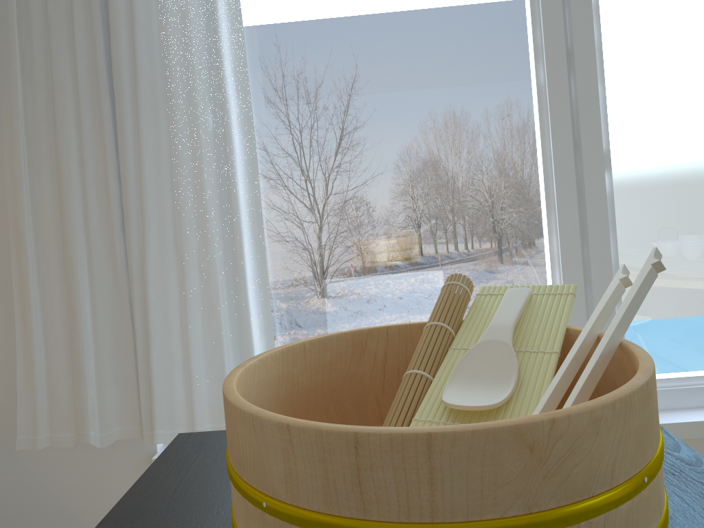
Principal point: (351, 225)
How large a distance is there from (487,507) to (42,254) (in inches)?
68.9

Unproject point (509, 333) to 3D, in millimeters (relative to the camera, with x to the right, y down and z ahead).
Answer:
(164, 111, 631)

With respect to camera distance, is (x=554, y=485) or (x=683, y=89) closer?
(x=554, y=485)

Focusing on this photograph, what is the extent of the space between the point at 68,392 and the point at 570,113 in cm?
172

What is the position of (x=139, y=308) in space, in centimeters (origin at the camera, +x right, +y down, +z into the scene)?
(-61, 24, 175)

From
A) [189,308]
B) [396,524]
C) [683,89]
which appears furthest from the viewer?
[683,89]

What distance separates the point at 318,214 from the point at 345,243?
13cm

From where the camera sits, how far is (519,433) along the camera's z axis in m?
0.38

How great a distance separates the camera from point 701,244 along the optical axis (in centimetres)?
189

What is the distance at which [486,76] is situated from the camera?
6.24ft

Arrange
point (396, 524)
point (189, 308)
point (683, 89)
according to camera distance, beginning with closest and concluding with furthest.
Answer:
point (396, 524) → point (189, 308) → point (683, 89)

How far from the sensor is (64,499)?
74.4 inches

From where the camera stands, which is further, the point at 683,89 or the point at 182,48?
the point at 683,89

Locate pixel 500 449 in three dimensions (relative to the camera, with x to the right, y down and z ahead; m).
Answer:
(0.09, 0.14, 0.38)

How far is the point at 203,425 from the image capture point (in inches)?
68.3

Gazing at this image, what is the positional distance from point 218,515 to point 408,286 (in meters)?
1.38

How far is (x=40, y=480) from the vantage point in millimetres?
1890

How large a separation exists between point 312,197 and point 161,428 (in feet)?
2.65

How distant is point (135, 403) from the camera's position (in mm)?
1779

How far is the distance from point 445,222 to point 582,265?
18.0 inches

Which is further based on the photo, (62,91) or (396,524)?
(62,91)

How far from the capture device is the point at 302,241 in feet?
6.35

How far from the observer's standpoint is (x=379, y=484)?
0.38 m
